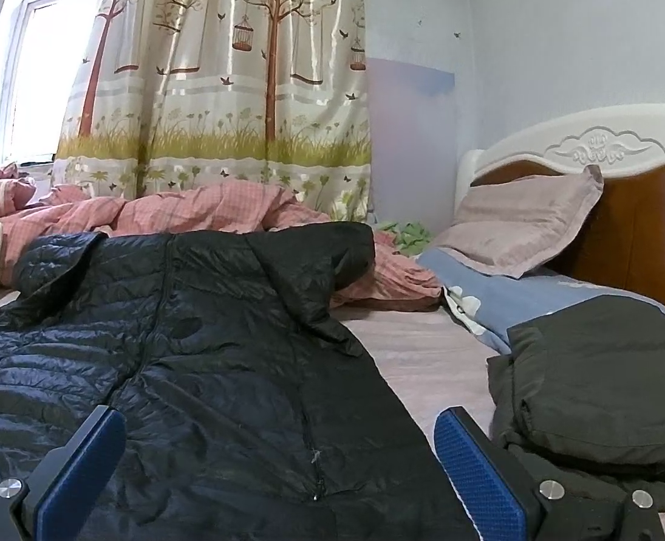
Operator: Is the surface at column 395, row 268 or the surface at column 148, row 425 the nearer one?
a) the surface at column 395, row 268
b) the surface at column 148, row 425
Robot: b)
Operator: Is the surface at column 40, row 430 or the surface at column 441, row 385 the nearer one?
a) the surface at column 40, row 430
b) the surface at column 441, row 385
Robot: a)
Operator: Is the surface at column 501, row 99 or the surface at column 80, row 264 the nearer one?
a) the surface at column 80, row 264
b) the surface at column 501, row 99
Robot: a)
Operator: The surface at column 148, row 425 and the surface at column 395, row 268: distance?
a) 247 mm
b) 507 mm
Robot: b)
